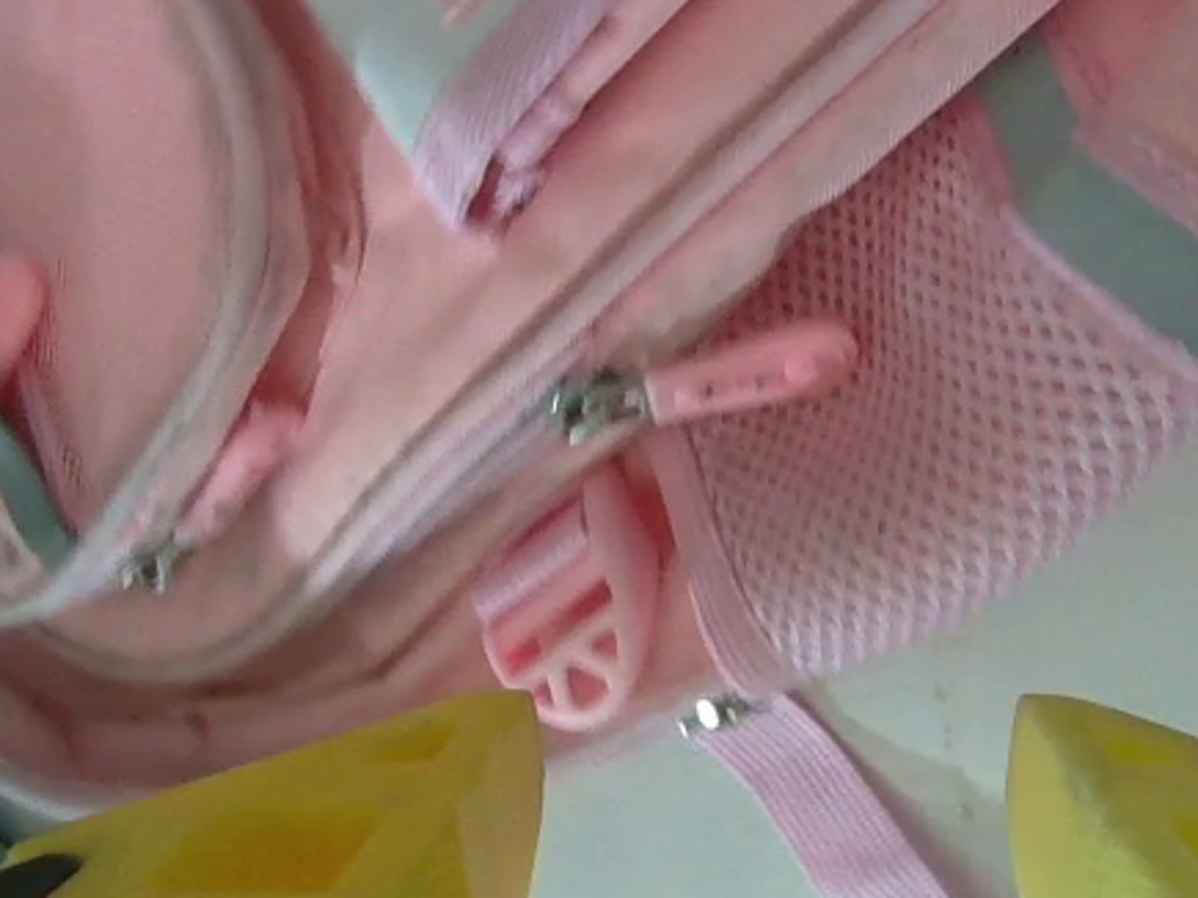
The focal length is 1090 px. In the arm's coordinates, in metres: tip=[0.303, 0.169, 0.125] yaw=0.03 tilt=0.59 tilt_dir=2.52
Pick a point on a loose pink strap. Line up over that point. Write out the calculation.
Loose pink strap: pixel (849, 855)
Where the gripper would land: (942, 596)
Error right in the image: about -0.042 m
Error up in the image: about -0.083 m
Image right, in the arm's axes = (cos(yaw), sin(yaw)) = (cos(0.03), sin(0.03)) = (1.000, 0.030)
Image up, in the arm's axes = (-sin(yaw), cos(yaw)) = (-0.030, 1.000)
Move = error right * image right + error up * image up = -0.042 * (1.000, 0.030) + (-0.083) * (-0.030, 1.000) = (-0.040, -0.084) m
Goal = tip + move = (0.303, 0.169) + (-0.040, -0.084) = (0.263, 0.085) m
Length of the move = sqrt((-0.040)^2 + (-0.084)^2) = 0.093 m
Lined up already (within 0.02 m)? 0.093 >= 0.02, so no
